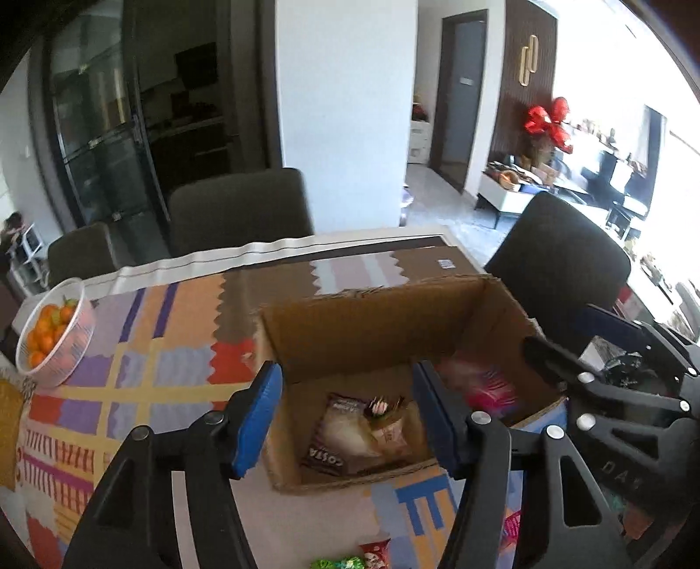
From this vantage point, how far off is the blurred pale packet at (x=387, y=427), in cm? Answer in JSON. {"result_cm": 25.2}
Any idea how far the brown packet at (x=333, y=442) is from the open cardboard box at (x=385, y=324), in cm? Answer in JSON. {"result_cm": 13.5}
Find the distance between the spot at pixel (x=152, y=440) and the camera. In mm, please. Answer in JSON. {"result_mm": 61}
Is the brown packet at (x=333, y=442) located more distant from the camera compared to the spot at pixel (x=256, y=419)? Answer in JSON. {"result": true}
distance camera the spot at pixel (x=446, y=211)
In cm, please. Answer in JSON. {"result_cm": 225.8}
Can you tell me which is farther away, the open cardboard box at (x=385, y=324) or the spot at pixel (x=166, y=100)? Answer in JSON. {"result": "spot at pixel (x=166, y=100)"}
